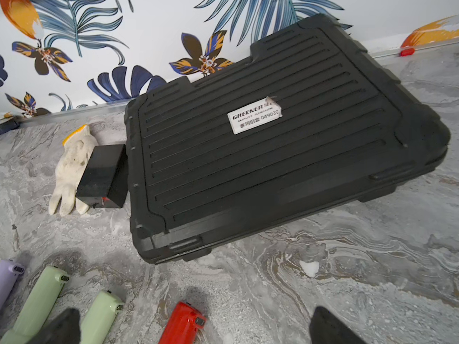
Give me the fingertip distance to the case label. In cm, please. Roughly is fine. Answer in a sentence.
Distance from the claw tips to the case label is estimated at 28 cm.

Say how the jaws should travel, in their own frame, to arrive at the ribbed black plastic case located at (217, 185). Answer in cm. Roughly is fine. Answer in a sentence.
The gripper should go 2 cm right, 4 cm down and 19 cm forward.

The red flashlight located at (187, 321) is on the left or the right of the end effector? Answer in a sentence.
From the hand's current position, the red flashlight is to the left.

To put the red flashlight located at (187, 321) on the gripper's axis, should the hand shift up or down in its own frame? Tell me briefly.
Go down.

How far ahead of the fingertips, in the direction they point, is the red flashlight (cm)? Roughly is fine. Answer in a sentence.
The approach-axis offset between the TCP and the red flashlight is 11 cm.

